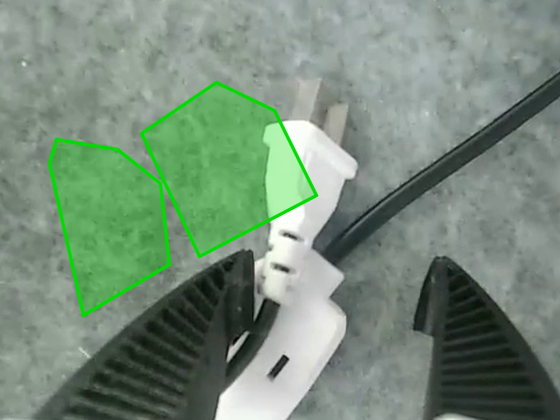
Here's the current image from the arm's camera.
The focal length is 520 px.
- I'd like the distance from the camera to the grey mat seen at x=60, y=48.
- 5.2 inches.
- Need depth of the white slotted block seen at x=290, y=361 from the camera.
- 4.9 inches.
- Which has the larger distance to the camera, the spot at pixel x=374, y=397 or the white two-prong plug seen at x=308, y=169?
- The spot at pixel x=374, y=397.
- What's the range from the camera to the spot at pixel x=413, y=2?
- 5.2 inches.
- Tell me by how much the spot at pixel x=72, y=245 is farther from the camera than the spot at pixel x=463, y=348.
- 1.7 inches.
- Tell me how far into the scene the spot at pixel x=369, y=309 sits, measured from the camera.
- 5.5 inches.
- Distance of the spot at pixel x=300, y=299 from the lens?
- 4.9 inches.
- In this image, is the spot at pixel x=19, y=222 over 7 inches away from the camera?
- No.
